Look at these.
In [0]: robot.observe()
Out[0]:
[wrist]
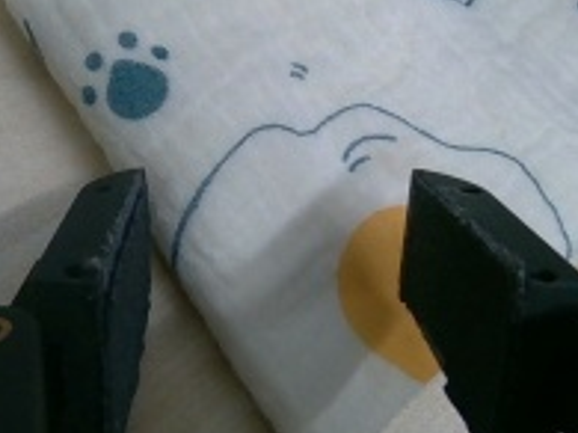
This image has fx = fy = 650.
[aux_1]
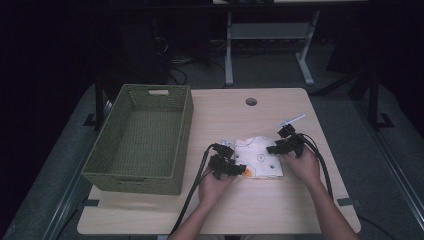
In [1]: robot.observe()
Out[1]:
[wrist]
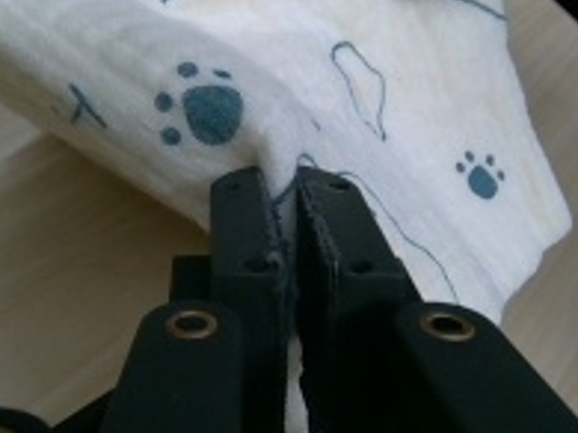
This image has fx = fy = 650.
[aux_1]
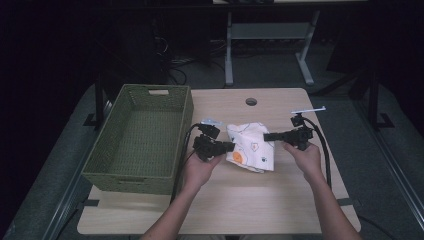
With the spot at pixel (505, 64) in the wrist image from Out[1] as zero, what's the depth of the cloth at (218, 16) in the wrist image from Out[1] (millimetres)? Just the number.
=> -58
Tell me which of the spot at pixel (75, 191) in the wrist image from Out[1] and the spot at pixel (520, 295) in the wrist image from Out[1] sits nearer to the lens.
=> spot at pixel (75, 191) in the wrist image from Out[1]
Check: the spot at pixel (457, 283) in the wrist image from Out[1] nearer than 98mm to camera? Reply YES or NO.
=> NO.
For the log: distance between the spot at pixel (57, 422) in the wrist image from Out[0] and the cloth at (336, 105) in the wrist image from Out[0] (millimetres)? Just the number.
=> 65
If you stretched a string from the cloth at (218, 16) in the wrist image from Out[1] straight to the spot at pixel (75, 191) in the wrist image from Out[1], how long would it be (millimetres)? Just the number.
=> 96
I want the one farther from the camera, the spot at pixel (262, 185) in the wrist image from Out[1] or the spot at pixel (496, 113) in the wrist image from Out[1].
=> spot at pixel (496, 113) in the wrist image from Out[1]
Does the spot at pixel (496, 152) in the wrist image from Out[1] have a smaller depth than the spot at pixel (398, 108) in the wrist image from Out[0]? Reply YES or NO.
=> NO.
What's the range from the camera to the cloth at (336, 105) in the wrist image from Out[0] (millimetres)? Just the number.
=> 107
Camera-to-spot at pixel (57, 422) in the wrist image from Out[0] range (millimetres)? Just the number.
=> 65
